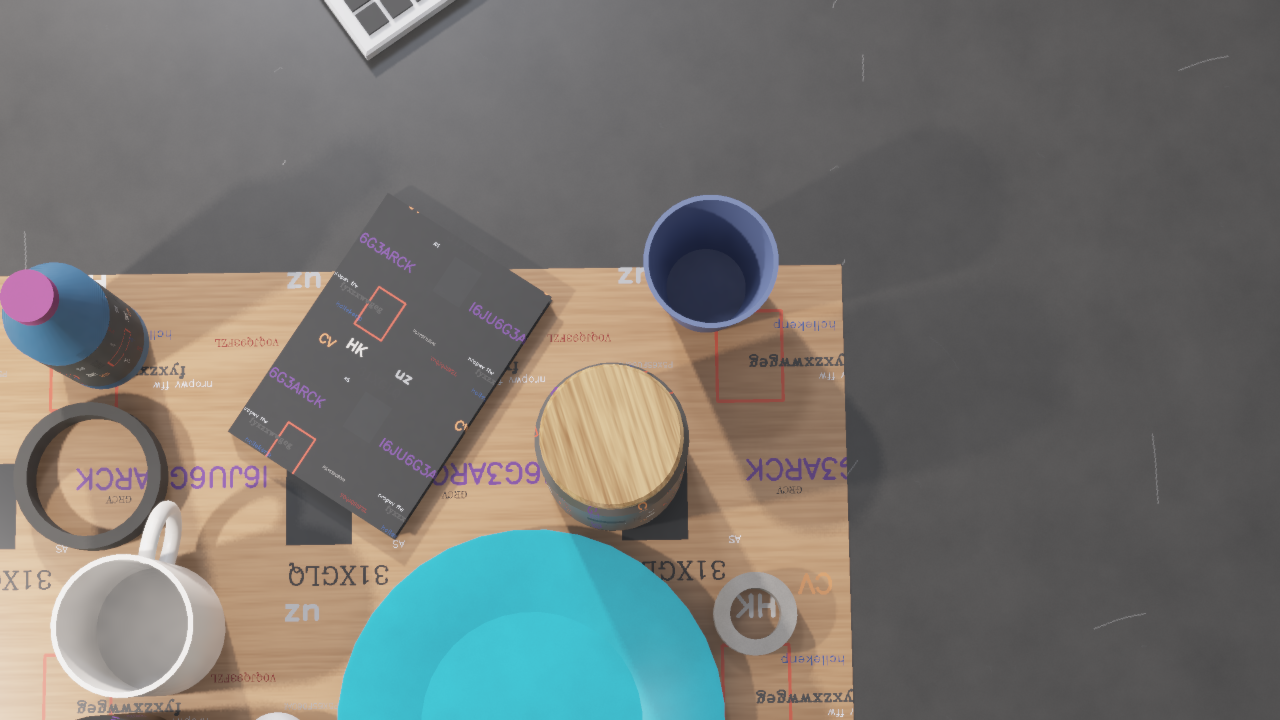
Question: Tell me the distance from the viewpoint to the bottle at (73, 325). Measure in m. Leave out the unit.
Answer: 1.30

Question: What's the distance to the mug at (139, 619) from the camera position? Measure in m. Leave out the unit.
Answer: 1.42

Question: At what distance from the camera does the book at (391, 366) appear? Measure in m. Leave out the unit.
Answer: 1.43

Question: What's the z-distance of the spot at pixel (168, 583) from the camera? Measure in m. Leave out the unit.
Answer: 1.42

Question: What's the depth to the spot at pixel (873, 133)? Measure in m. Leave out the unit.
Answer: 1.47

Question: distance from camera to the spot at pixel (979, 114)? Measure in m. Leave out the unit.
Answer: 1.47

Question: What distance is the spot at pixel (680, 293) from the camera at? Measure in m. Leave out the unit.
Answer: 1.45

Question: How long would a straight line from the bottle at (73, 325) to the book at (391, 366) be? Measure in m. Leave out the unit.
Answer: 0.22

